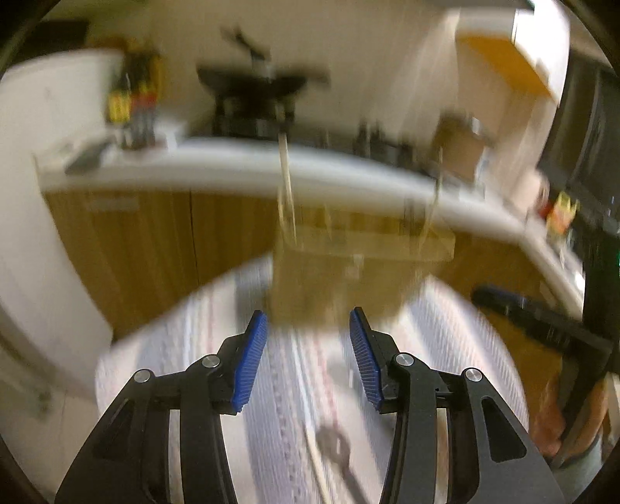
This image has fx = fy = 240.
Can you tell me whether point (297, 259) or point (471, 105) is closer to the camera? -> Point (297, 259).
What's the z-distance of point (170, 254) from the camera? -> Approx. 0.463 meters.
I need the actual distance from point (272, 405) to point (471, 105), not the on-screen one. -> Approx. 1.421 meters.
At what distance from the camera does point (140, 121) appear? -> Approx. 0.289 meters.
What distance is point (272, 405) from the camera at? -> Approx. 0.211 meters.
